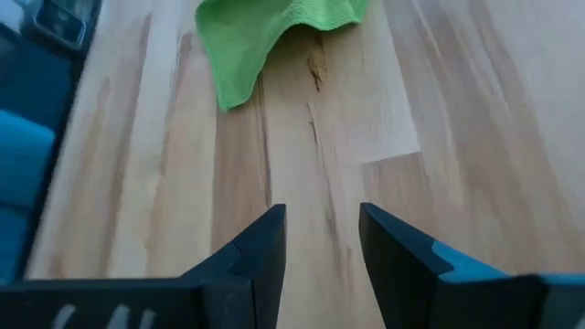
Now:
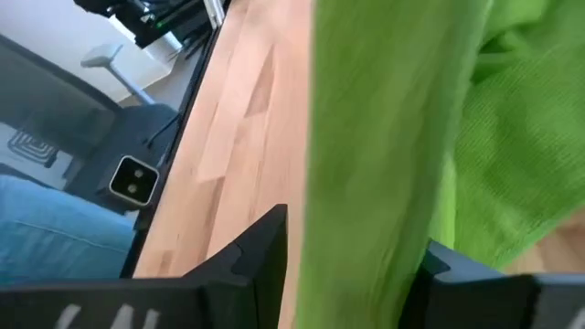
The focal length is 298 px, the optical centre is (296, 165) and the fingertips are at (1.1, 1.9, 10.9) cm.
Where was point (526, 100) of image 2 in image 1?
out of view
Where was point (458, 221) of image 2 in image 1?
out of view
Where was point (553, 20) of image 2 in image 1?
out of view
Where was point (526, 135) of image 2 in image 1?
out of view
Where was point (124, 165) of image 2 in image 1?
[45, 5]
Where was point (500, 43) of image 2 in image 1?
out of view
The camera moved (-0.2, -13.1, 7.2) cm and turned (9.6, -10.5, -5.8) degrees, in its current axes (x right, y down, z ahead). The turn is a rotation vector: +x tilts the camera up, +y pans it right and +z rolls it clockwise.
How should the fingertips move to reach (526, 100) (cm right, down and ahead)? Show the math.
Match in image 1: out of view, so can't triangulate
Depth by eye ≈ 15.6 cm
Right of the camera ≈ 12.2 cm
Down from the camera ≈ -3.5 cm
Offset = (right, down, depth) − fingertips = (12.2, -3.5, 15.6) − (1.1, 1.9, 10.9) = (11.1, -5.4, 4.7) cm
Between the fingers? no
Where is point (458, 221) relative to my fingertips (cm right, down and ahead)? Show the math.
Match in image 1: out of view, so can't triangulate
Depth by eye ≈ 14.8 cm
Right of the camera = (x − centre x) × depth / focal length = (458 − 296) × 14.8 / 298 = 8.0 cm
Down from the camera = (y − centre y) × depth / focal length = (221 − 165) × 14.8 / 298 = 2.8 cm
Offset = (right, down, depth) − fingertips = (8.0, 2.8, 14.8) − (1.1, 1.9, 10.9) = (6.9, 0.9, 3.9) cm
Between the fingers? no
